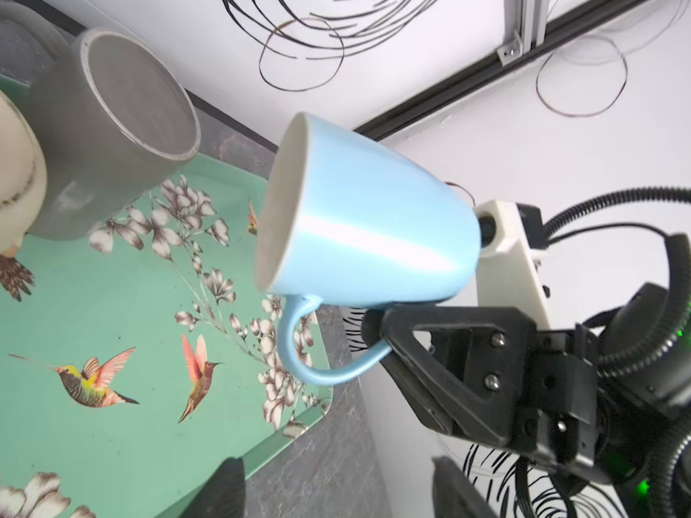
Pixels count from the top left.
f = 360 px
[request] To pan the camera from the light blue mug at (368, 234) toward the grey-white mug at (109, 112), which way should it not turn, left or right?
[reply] right
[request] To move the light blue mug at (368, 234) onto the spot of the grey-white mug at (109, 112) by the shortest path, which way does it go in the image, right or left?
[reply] left
